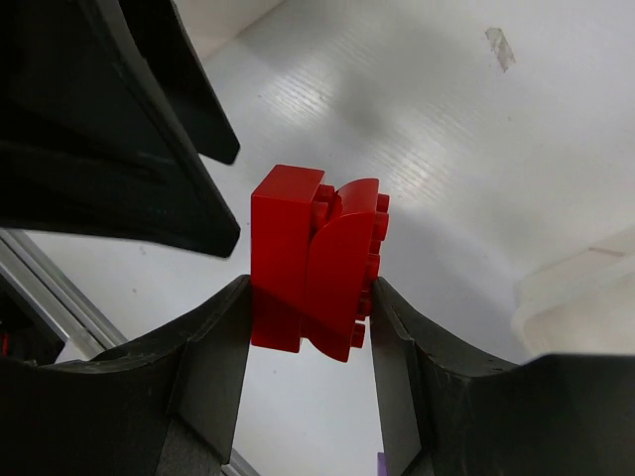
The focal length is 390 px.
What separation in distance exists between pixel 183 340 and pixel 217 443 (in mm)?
34

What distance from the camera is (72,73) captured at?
96 mm

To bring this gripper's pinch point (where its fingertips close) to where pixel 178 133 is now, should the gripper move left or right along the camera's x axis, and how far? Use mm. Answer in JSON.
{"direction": "left", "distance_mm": 37}

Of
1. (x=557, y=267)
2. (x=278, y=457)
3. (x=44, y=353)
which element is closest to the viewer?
(x=557, y=267)

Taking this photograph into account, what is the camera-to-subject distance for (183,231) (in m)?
0.129

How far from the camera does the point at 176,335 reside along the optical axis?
88mm

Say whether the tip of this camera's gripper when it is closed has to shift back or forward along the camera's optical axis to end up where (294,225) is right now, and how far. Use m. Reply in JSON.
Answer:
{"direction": "back", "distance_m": 0.028}

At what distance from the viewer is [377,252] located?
0.429ft

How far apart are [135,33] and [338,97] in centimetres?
15.9

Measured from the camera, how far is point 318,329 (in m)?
0.139

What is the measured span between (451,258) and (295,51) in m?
0.200

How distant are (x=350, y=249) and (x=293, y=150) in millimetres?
205

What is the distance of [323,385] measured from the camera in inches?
12.35

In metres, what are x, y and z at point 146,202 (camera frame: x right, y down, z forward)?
(-0.056, -0.010, 0.120)

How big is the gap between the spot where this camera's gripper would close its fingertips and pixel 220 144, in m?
0.099

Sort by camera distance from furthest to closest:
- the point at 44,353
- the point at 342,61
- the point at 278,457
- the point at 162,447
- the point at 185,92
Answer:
1. the point at 44,353
2. the point at 278,457
3. the point at 342,61
4. the point at 185,92
5. the point at 162,447

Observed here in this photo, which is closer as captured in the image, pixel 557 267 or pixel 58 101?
pixel 58 101

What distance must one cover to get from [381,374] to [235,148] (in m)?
0.144

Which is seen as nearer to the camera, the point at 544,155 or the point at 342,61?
the point at 544,155

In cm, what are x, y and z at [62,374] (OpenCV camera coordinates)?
(-2.9, 1.5, 4.2)

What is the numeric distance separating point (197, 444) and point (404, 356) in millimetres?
49

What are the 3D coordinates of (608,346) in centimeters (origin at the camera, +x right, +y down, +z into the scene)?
(18.2, 7.2, 24.9)

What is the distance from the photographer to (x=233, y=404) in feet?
0.377

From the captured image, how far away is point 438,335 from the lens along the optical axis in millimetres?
89

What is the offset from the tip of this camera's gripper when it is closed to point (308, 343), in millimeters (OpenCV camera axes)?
(-9, 69, 167)

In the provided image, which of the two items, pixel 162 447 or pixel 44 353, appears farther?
pixel 44 353

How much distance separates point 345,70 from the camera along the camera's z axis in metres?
0.294
